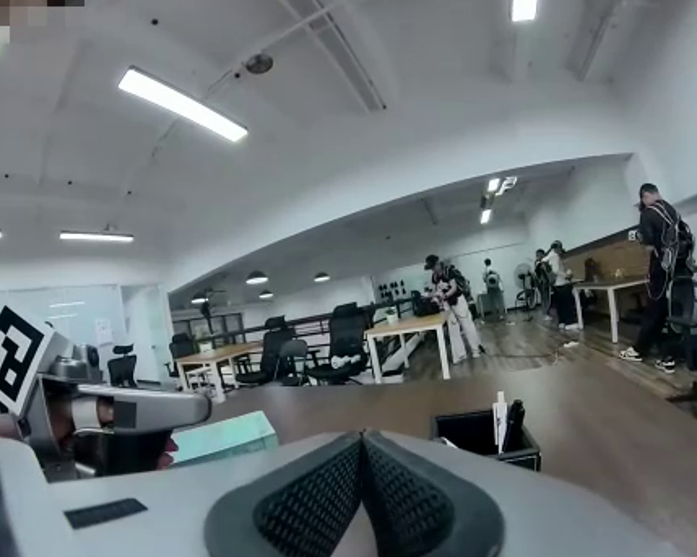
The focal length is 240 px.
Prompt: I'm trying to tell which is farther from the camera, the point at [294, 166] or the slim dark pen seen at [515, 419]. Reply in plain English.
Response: As for the point at [294, 166] and the slim dark pen seen at [515, 419], the farther away is the point at [294, 166].

